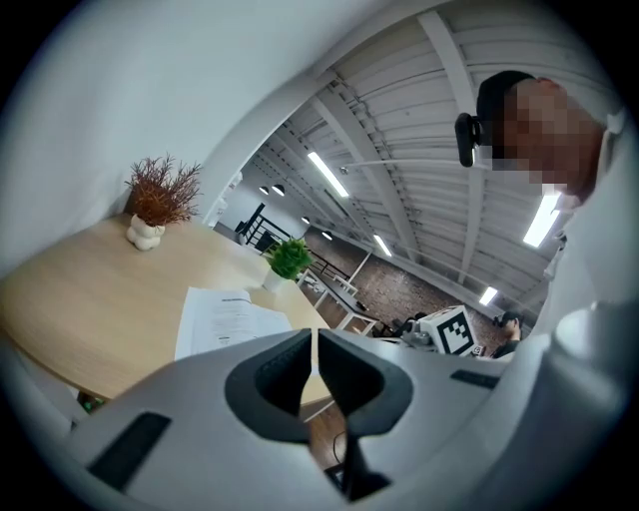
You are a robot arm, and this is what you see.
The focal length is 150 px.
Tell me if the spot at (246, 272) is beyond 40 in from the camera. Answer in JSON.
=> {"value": false}
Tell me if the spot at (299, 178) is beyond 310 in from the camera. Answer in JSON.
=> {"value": false}
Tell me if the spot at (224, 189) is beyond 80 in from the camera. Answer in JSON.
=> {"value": false}
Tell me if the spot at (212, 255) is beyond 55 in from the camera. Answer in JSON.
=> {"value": false}
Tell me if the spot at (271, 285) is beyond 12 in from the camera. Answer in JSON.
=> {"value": true}
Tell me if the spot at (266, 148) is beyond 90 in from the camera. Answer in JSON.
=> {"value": true}
